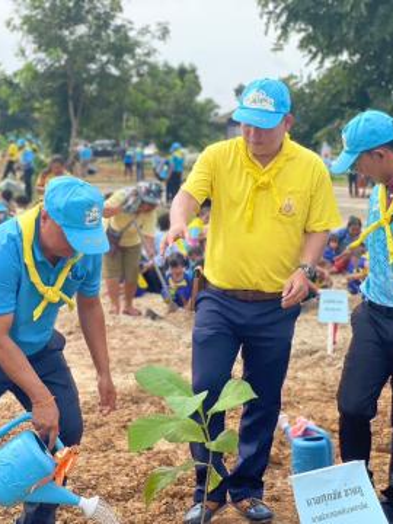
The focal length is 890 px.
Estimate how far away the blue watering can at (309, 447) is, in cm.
373.8
